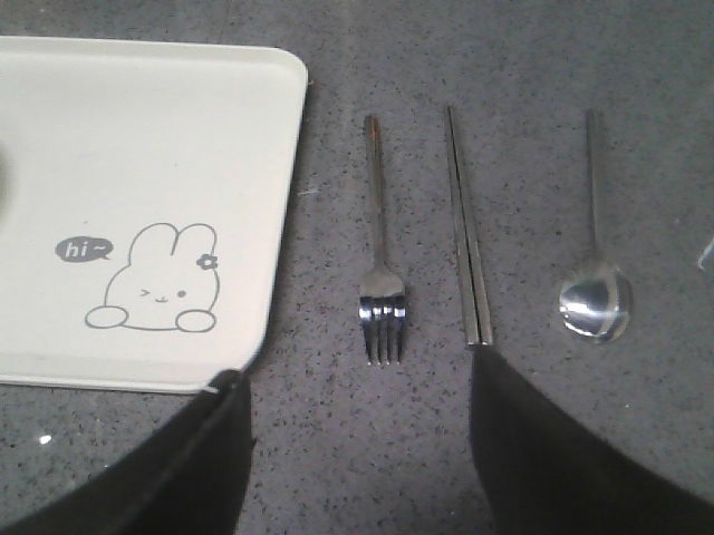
**Question:** How far is the surface at (167, 93) from where the picture was taken?
**Answer:** 39.4 cm

**Question:** Which one's further back, the surface at (547, 56) or the surface at (46, 352)?
**Answer:** The surface at (547, 56)

**Question:** What is the depth value of the surface at (468, 45)?
**Answer:** 43.3 cm

**Question:** How much distance separates the camera from the surface at (387, 494)?
**Answer:** 24.1 cm

**Question:** From the camera, how far is the surface at (510, 36)?
**Answer:** 44.1 cm

**Question:** How far away from the viewer does the surface at (337, 58) sit?
**Answer:** 42.3 cm

